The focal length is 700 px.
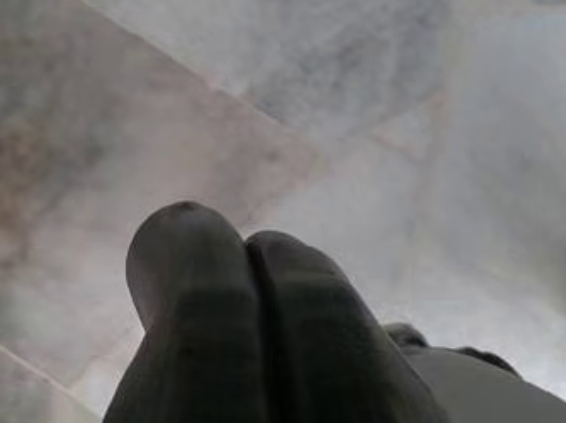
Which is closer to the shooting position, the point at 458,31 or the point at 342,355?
the point at 342,355

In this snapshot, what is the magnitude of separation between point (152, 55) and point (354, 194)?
0.708 feet

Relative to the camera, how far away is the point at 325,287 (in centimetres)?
7.5

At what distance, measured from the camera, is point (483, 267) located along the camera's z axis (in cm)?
63.2

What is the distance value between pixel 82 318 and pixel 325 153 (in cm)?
26.5

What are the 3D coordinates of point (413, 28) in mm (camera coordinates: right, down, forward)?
(110, -157, 612)

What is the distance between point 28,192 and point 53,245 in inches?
2.10

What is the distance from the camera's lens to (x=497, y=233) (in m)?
0.63

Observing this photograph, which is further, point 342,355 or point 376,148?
point 376,148

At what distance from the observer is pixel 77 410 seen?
0.62 metres

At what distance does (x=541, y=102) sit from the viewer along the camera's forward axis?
0.62m

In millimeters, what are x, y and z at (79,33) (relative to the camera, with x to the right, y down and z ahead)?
(-181, -158, 596)

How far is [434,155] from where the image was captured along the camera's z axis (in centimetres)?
62.2

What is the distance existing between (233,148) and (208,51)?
0.287ft

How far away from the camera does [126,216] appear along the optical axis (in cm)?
61.0

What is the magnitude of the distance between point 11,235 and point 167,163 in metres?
0.16

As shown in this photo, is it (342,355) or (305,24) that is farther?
(305,24)

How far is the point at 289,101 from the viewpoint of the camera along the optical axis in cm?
60.9

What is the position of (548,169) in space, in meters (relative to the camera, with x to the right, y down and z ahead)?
(0.227, -0.036, 0.630)

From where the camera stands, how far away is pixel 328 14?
60.6 cm

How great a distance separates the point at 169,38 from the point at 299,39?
11.4 cm
